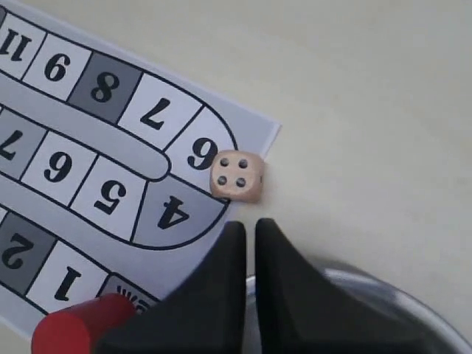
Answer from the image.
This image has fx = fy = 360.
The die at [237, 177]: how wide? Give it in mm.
approximately 31 millimeters

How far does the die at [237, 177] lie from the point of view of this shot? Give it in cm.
approximately 21.4 centimeters

